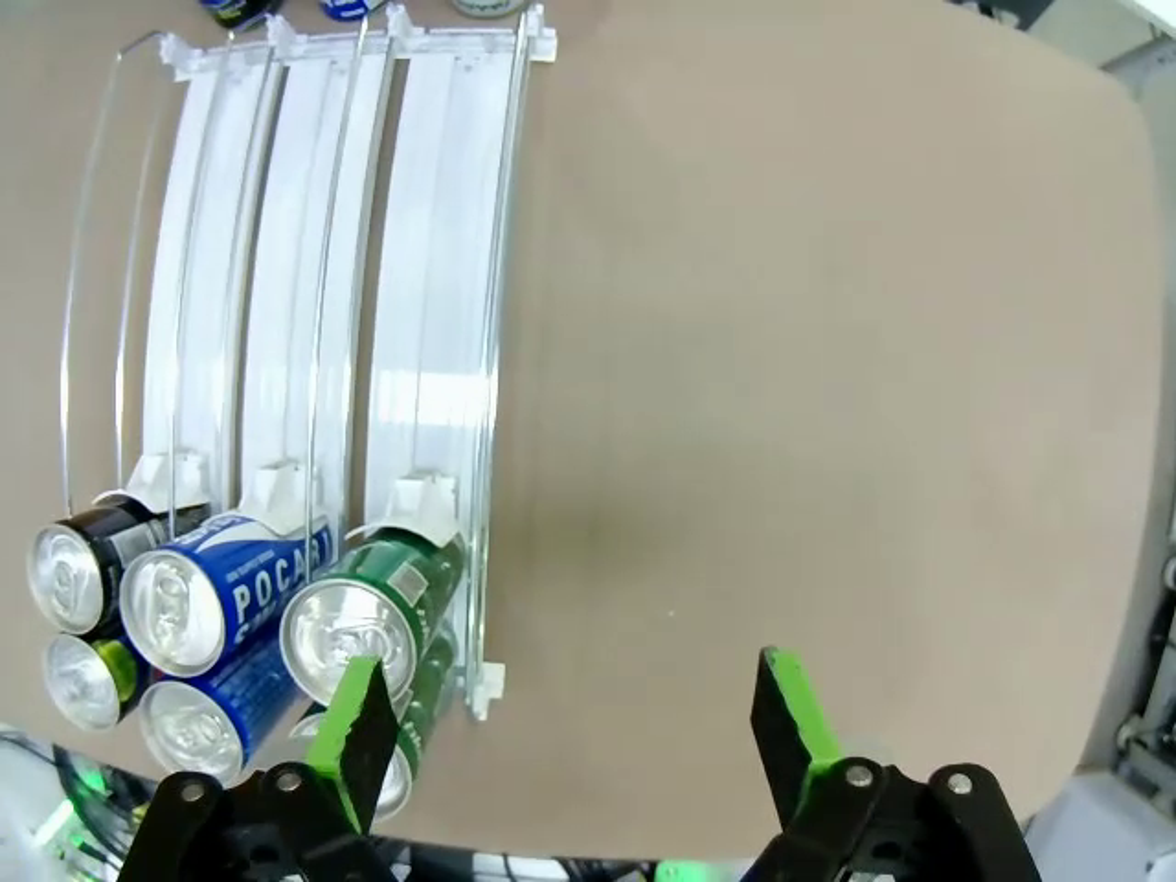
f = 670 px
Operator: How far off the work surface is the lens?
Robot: 354 mm
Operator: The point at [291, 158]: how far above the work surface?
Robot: 0 mm
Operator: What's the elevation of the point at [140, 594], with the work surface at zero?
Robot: 137 mm
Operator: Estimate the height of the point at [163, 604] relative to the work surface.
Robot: 138 mm
